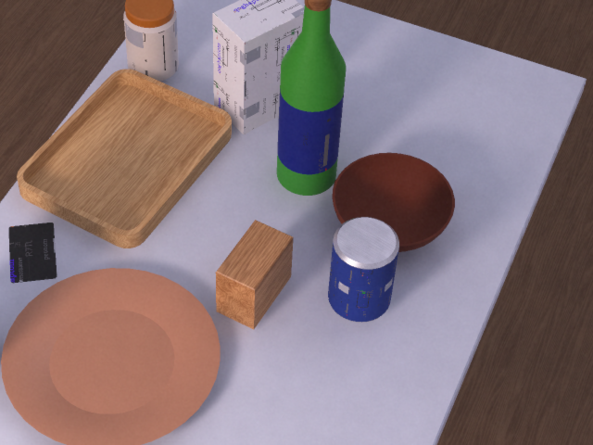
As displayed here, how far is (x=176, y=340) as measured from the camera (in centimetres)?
149.0

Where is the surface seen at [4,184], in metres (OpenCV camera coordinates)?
(-0.548, -0.072, 2.459)

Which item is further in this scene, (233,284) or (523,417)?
(523,417)

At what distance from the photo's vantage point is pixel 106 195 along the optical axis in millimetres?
1627

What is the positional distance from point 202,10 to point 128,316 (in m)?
0.536

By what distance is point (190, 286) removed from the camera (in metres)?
1.546

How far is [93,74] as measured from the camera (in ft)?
8.702

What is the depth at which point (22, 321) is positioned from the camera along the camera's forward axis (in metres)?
1.488

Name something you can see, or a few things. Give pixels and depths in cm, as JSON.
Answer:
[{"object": "box", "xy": [252, 57], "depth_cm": 160.9}, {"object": "tray", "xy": [125, 158], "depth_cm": 166.7}]

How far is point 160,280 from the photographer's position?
1.531 metres

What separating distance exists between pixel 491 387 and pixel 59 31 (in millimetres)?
1181

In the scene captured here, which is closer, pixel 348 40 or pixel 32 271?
pixel 32 271

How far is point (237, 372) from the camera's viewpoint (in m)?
1.474

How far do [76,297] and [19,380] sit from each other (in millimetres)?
126

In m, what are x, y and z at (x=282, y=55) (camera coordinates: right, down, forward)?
(-0.018, -0.210, 1.644)

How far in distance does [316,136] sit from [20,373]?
0.438 m

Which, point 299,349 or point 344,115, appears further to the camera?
point 344,115

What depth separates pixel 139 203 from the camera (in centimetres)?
162.1
